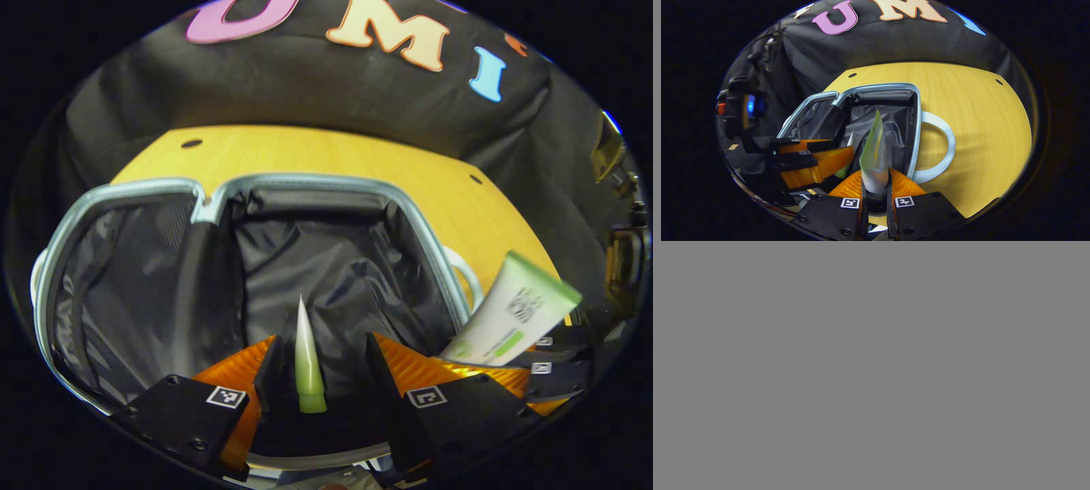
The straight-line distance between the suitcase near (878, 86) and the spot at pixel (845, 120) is 150 mm.
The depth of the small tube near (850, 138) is 276 mm.
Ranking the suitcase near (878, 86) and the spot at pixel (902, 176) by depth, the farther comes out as the suitcase near (878, 86).
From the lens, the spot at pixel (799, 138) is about 305 mm away.
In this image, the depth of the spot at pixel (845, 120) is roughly 316 mm.
